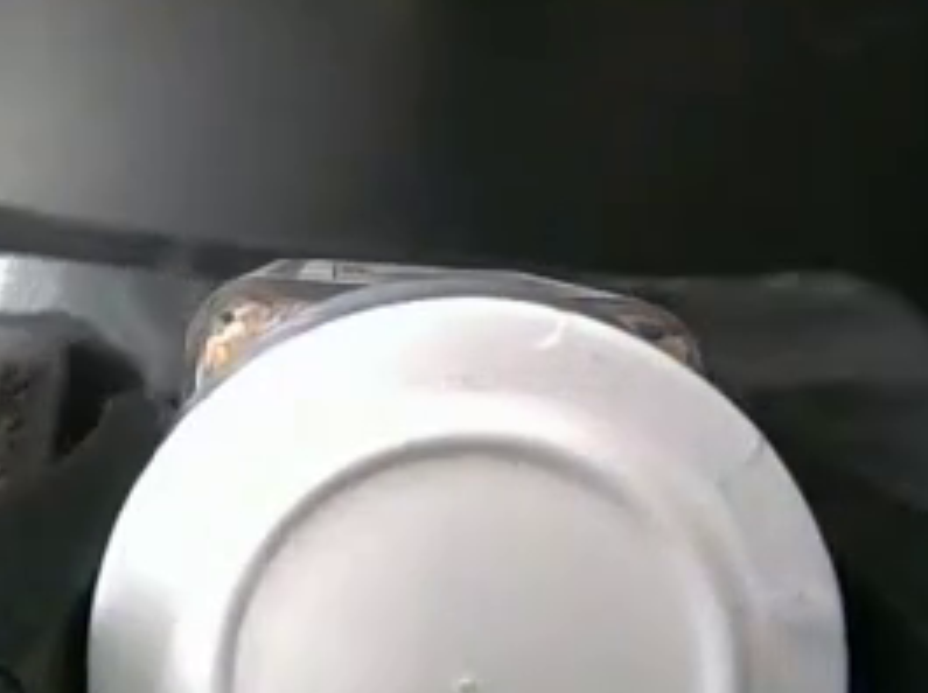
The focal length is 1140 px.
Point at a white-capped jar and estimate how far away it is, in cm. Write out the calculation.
Position in the image: (460, 631)
Opposite edges: (99, 574), (835, 574)
Span in pixels = 835 - 99 = 736 px
Physical span: about 4.4 cm
Distance = focal length * physical span / span in pixels = 1140 * 4.4 / 736 = 6.8 cm
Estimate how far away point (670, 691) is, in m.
0.07
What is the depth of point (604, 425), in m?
0.07
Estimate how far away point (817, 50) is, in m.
0.25
